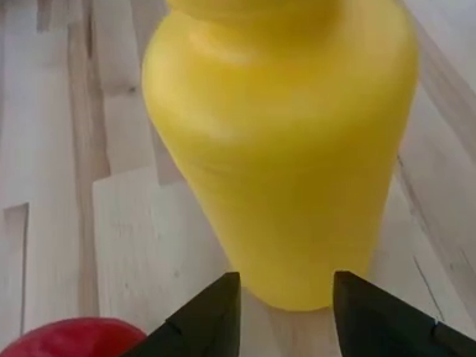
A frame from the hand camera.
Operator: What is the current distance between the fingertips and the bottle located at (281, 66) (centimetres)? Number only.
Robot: 5.6
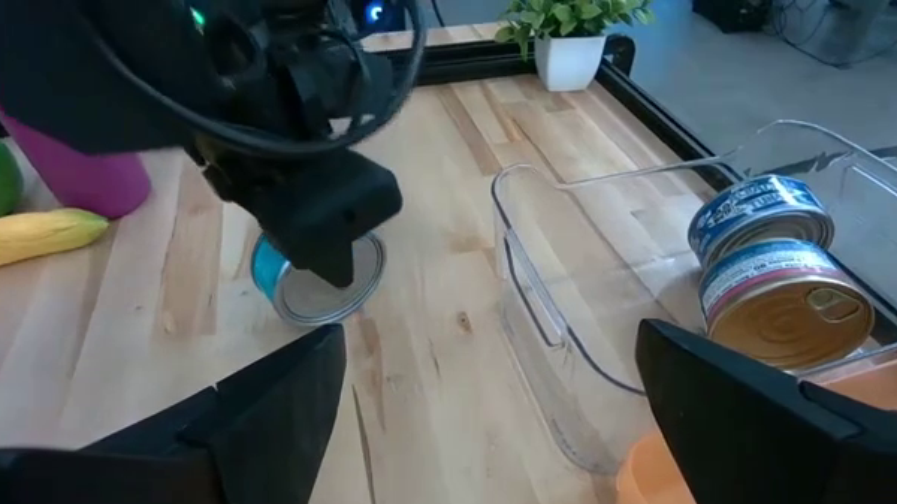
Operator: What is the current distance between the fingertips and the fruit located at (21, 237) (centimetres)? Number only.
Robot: 43.6
